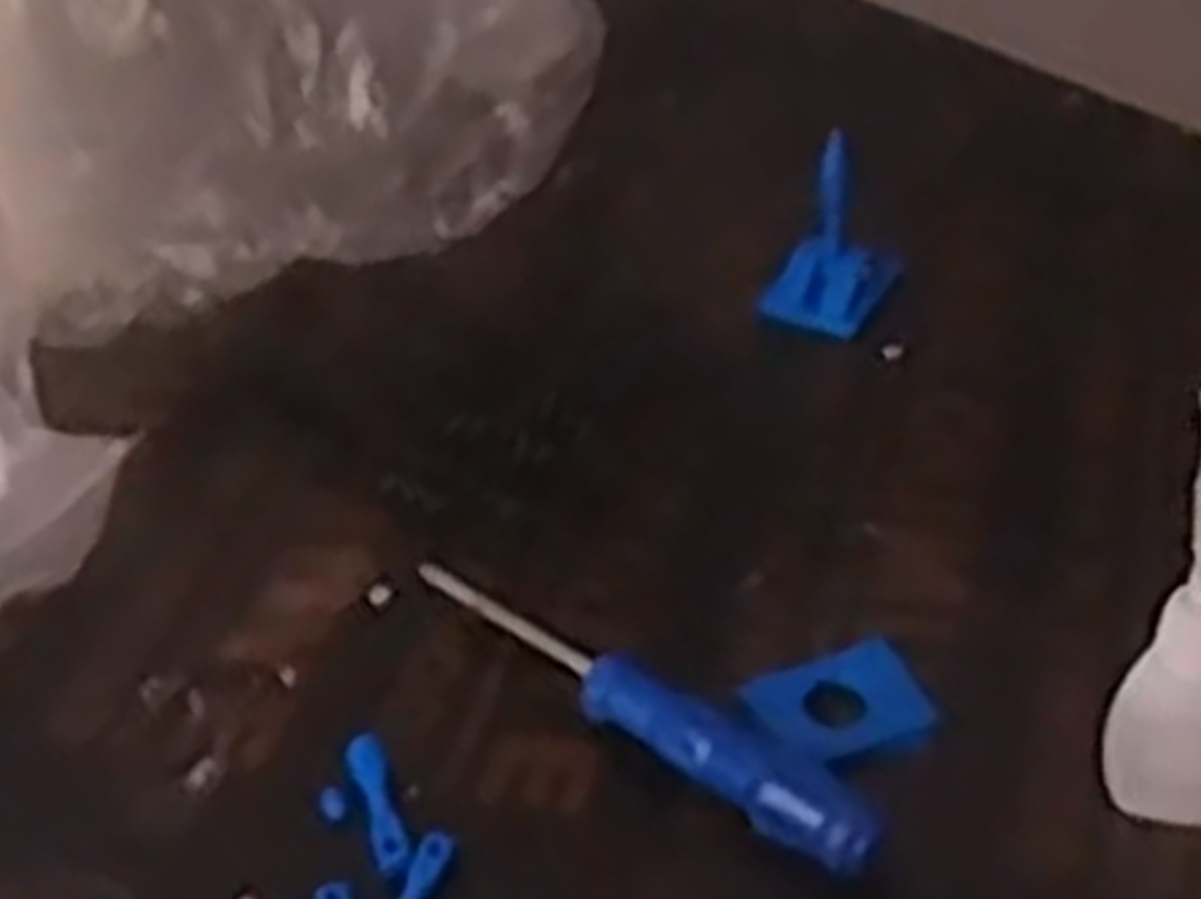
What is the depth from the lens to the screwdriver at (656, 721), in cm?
51.3
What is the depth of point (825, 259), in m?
0.64
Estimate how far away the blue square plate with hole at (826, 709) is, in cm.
52.0
